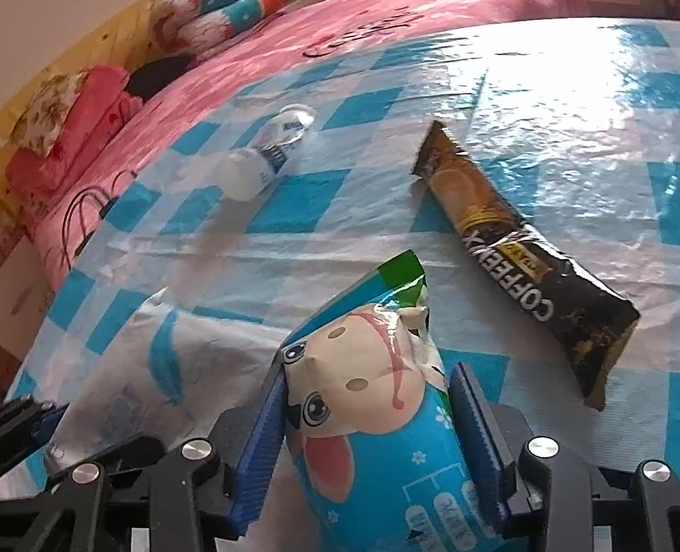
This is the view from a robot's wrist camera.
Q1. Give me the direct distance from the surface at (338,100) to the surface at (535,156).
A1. About 203 mm, straight-line.

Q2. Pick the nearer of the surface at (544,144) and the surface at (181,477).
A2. The surface at (181,477) is nearer.

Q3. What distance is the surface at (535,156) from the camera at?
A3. It's roughly 181 mm from the lens.

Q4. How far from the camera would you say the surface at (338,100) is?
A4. Roughly 328 mm.

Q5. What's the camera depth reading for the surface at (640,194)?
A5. 136 mm or so.

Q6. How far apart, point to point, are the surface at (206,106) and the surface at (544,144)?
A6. Somewhere around 1016 mm.

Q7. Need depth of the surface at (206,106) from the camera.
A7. The depth is 983 mm.

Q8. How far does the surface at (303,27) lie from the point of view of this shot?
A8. Roughly 1245 mm from the viewpoint.

